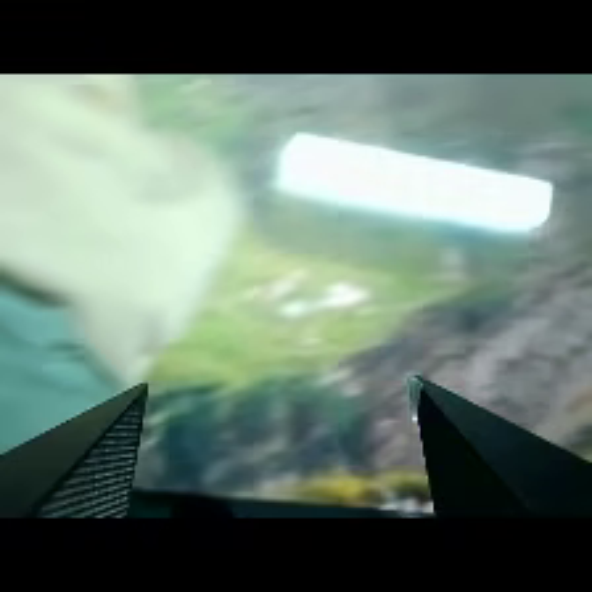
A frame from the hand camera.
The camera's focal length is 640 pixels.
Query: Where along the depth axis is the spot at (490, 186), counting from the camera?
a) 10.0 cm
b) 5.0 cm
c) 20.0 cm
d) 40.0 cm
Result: d
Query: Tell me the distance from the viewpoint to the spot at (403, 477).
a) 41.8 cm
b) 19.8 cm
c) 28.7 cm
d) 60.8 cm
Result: a
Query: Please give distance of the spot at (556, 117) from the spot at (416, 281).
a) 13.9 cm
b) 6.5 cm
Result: a
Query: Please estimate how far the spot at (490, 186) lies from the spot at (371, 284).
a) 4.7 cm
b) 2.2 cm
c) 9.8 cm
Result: c
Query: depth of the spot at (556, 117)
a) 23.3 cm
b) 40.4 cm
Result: b
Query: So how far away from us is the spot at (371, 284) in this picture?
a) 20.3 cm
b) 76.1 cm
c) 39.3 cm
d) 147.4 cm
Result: c
